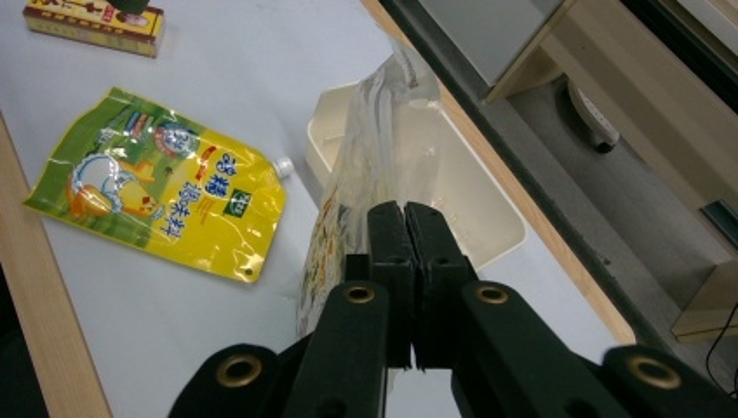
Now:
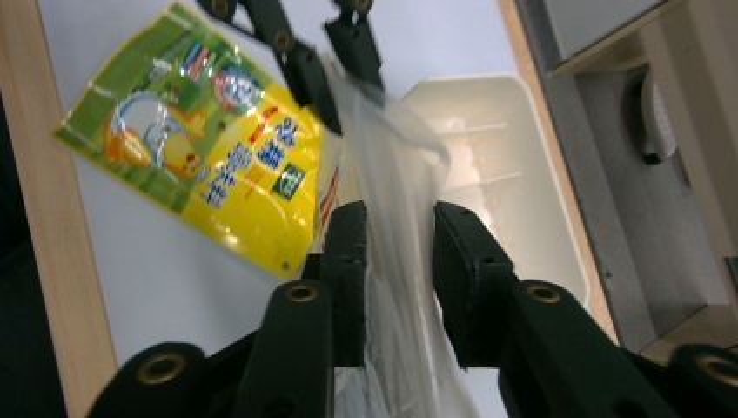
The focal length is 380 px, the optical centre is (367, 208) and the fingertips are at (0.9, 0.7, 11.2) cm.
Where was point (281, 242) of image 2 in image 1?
[240, 254]
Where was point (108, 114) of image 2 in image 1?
[68, 178]
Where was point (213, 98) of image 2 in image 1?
[156, 149]
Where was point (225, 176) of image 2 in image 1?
[180, 210]
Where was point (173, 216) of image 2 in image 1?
[138, 251]
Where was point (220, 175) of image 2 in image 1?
[175, 210]
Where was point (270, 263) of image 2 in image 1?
[234, 272]
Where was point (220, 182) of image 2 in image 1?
[176, 215]
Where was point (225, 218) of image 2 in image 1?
[186, 243]
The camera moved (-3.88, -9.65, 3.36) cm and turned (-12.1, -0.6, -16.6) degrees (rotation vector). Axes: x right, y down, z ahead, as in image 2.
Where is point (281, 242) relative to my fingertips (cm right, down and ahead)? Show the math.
Match in image 1: (240, 254)
Lens distortion: small
Without the rotation = (240, 254) rotated by (12.1, 0.6, 16.6) degrees = (247, 137)
Disparity in y = 137 - 242 = -105 px
Pixels from centre = 137 - 208 = -71 px
Depth = (focal length · move down - pixels from centre · move ahead) / disparity = (380 · (-9.65) - (-71) · 3.36) / (-105) = (-3667 - (-238.56)) / (-105) = -3428.44 / (-105) = 32.7 cm
Right of the camera = (x - centre x) · depth / focal length = (281 - 367) · 32.7 / 380 = -7.4 cm
Down from the camera = (y - centre y) · depth / focal length = (242 - 208) · 32.7 / 380 = 2.9 cm
From the fingertips = (right, down, depth) - fingertips = (-7.4, 2.9, 32.7) - (0.9, 0.7, 11.2) = (-8.3, 2.2, 21.5) cm
Between the fingers? no
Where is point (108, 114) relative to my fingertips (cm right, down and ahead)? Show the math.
Match in image 1: (68, 178)
Lens distortion: small
Without the rotation = (68, 178) rotated by (12.1, 0.6, 16.6) degrees = (89, 6)
Disparity in y = 6 - 114 = -108 px
Pixels from centre = 6 - 208 = -202 px
Depth = (focal length · move down - pixels from centre · move ahead) / disparity = (380 · (-9.65) - (-202) · 3.36) / (-108) = (-3667 - (-678.72)) / (-108) = -2988.28 / (-108) = 27.7 cm
Right of the camera ≈ -19.1 cm
Down from the camera ≈ -7.0 cm
From the fingertips = (right, down, depth) - fingertips = (-19.1, -7.0, 27.7) - (0.9, 0.7, 11.2) = (-20.0, -7.7, 16.5) cm
Between the fingers? no
